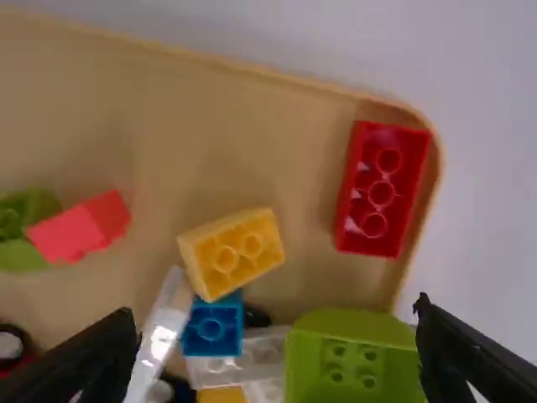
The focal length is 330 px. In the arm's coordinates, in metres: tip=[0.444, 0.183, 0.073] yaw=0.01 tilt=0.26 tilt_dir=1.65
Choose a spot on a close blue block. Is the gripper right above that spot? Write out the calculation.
Close blue block: pixel (213, 327)
Going straight down, the gripper lands at: (279, 237)
Error right in the image ~ -0.035 m
Error up in the image ~ -0.046 m
Image right, in the arm's axes = (cos(yaw), sin(yaw)) = (cos(0.01), sin(0.01)) = (1.000, 0.010)
Image up, in the arm's axes = (-sin(yaw), cos(yaw)) = (-0.010, 1.000)
Move = error right * image right + error up * image up = -0.035 * (1.000, 0.010) + (-0.046) * (-0.010, 1.000) = (-0.035, -0.046) m
Goal = tip + move = (0.444, 0.183) + (-0.035, -0.046) = (0.409, 0.137) m
Length of the move = sqrt((-0.035)**2 + (-0.046)**2) = 0.058 m
Lined up (within 0.02 m)? 0.058 >= 0.02, so no
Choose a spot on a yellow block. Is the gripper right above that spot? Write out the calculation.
Yellow block: pixel (231, 251)
Going straight down, the gripper lands at: (279, 237)
Error right in the image ~ -0.025 m
Error up in the image ~ -0.004 m
Image right, in the arm's axes = (cos(yaw), sin(yaw)) = (cos(0.01), sin(0.01)) = (1.000, 0.010)
Image up, in the arm's axes = (-sin(yaw), cos(yaw)) = (-0.010, 1.000)
Move = error right * image right + error up * image up = -0.025 * (1.000, 0.010) + (-0.004) * (-0.010, 1.000) = (-0.025, -0.004) m
Goal = tip + move = (0.444, 0.183) + (-0.025, -0.004) = (0.419, 0.179) m
Length of the move = sqrt((-0.025)**2 + (-0.004)**2) = 0.025 m
Lined up (within 0.02 m)? 0.025 >= 0.02, so no
